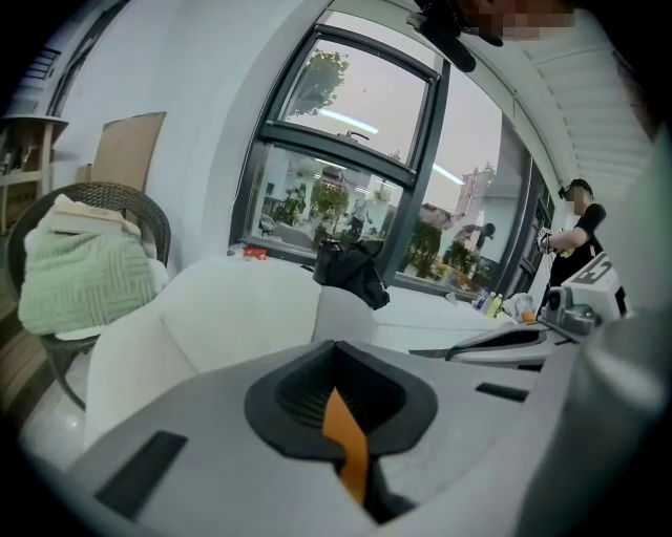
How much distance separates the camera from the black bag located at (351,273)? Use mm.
Looks like 608 mm.
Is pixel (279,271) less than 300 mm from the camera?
no
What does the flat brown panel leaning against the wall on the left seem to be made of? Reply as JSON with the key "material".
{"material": "cardboard"}
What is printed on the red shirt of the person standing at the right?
The shirt is black, not red.
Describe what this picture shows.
A fisheye view from a gripper shows a white-walled room with a woven chair holding a green textured cloth, a black bag by large dark-framed windows, and a person in a black cap and shirt standing at the right.
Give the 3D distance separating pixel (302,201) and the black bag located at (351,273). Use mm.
~542 mm
